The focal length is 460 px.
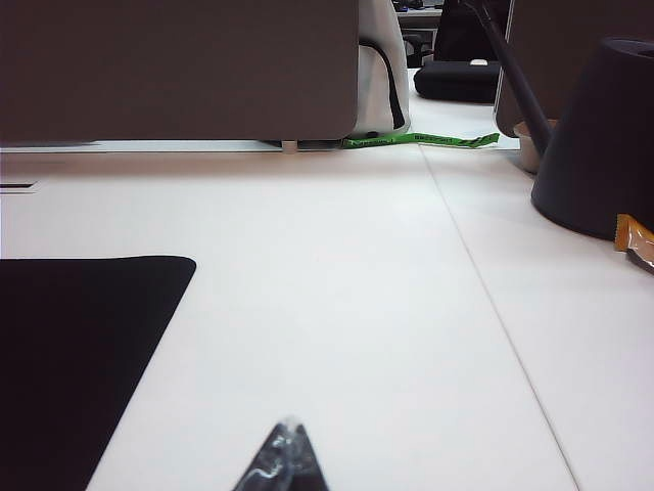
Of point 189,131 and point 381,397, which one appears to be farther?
point 189,131

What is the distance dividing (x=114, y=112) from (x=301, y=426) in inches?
22.73

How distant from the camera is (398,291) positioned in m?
0.390

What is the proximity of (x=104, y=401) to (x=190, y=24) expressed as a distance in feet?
1.647

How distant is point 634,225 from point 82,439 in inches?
18.63

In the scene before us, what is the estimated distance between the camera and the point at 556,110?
64.8 centimetres

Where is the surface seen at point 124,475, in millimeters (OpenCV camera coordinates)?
(-111, 123, 248)

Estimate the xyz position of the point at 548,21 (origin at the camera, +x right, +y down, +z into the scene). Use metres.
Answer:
(0.276, -0.285, 0.599)

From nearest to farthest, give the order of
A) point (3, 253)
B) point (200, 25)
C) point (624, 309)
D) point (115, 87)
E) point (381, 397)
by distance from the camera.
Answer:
point (381, 397)
point (624, 309)
point (3, 253)
point (200, 25)
point (115, 87)

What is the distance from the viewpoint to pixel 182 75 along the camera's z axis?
0.643 meters

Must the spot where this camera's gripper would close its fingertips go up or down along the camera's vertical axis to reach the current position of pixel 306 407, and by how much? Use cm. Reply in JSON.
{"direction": "down", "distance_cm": 6.3}

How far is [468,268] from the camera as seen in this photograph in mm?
419

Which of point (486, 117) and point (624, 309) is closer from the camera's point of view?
point (624, 309)

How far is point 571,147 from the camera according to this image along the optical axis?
470mm

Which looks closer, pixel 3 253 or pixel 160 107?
pixel 3 253

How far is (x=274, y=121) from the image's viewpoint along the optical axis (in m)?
0.675

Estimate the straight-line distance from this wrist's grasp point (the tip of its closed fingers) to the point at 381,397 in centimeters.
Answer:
20.8

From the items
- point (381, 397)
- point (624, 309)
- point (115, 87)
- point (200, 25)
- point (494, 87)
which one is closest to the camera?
point (381, 397)

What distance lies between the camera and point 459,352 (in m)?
0.326

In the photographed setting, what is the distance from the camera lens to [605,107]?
434 millimetres

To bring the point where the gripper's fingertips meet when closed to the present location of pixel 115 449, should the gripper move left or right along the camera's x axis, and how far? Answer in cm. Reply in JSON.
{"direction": "left", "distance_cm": 11.2}

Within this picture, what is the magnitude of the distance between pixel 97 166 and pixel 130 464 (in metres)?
0.513

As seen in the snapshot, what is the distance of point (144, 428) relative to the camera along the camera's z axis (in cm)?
27.4

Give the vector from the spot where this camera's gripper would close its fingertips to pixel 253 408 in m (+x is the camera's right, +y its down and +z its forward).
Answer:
(-0.039, 0.064, 0.190)

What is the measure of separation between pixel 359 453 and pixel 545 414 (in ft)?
0.379

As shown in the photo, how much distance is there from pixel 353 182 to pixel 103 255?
300 mm

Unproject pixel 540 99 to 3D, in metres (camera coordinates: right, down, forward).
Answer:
(0.286, -0.199, 0.644)
